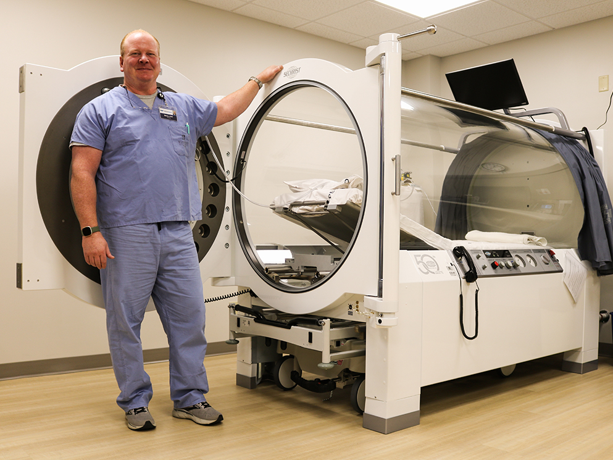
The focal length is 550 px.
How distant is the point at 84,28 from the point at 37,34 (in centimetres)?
28

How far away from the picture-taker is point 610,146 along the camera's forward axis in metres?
3.99

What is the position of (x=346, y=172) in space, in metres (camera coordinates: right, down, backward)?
(0.18, -0.26, -2.48)

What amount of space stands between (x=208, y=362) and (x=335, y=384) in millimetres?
1306

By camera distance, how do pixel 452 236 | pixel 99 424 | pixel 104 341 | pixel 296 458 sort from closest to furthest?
pixel 296 458, pixel 99 424, pixel 452 236, pixel 104 341

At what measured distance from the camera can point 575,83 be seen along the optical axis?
4.18 m

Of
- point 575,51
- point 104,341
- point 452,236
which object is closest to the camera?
point 452,236

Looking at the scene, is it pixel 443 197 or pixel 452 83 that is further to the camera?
pixel 452 83

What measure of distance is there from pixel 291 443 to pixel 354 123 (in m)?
1.28

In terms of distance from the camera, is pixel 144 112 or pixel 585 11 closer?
pixel 144 112

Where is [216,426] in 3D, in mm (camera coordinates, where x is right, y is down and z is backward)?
(-364, 801, -2250)

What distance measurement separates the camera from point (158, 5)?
12.0ft

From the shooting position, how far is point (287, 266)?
109 inches

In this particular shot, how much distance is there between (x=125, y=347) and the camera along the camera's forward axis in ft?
7.22

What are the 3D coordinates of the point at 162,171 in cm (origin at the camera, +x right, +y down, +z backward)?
(-58, -23, -222)

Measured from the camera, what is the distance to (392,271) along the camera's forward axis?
2119mm

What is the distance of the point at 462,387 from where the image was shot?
2.99 metres

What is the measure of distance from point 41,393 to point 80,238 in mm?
1050

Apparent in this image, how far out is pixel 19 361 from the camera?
10.2 ft

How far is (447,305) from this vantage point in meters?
2.44

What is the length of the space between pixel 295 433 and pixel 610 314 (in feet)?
8.35

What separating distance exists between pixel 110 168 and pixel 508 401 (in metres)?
2.15

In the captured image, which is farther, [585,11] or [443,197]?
[585,11]
